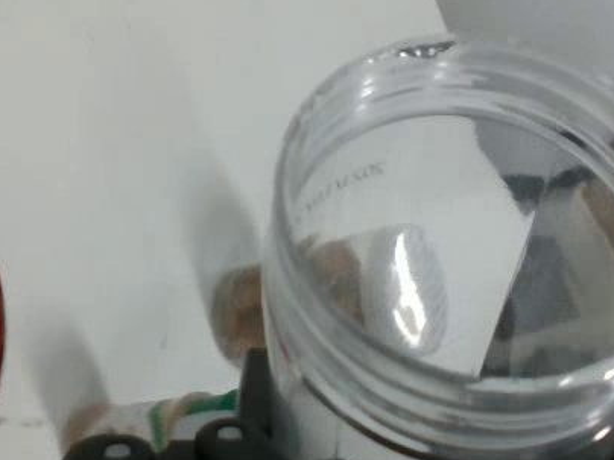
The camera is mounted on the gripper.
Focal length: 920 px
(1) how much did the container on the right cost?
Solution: i can't tell its price from a photo.
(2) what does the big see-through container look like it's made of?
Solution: clear plastic or glass
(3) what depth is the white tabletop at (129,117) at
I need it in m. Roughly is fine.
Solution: 0.51
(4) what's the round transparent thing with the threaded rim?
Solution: an open jar
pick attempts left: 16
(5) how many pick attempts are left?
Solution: 16 attempts
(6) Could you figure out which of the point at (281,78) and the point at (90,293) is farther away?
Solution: point at (281,78)
